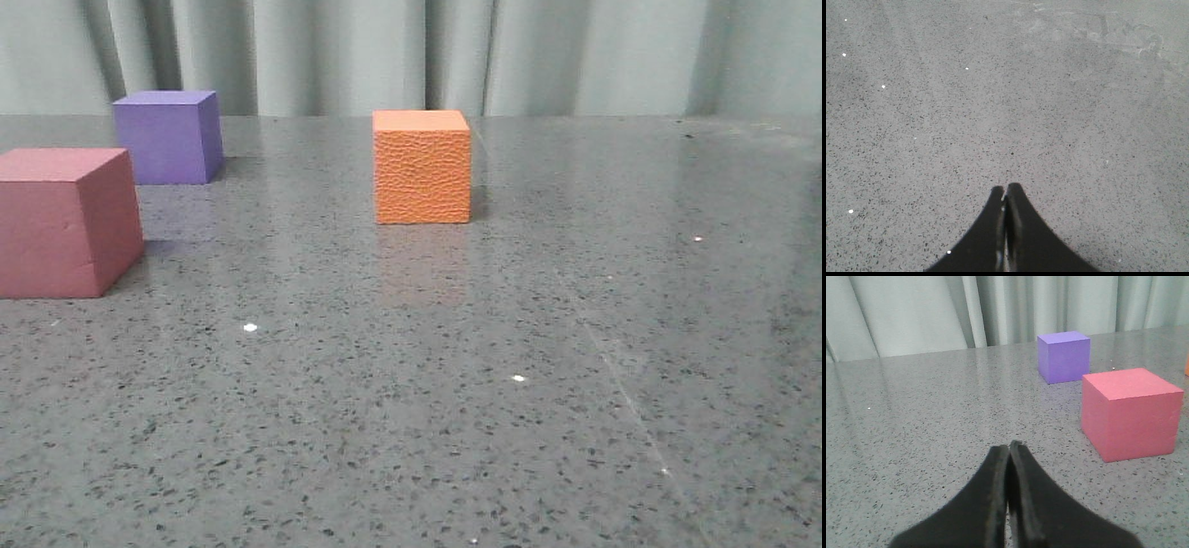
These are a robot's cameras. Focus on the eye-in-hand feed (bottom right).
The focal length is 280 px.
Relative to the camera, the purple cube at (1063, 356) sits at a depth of 39 cm.
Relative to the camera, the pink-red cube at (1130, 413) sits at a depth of 22 cm.
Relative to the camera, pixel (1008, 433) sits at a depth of 29 cm.
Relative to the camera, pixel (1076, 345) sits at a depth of 38 cm.
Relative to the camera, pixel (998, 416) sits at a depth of 33 cm.
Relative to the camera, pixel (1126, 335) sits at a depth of 62 cm.
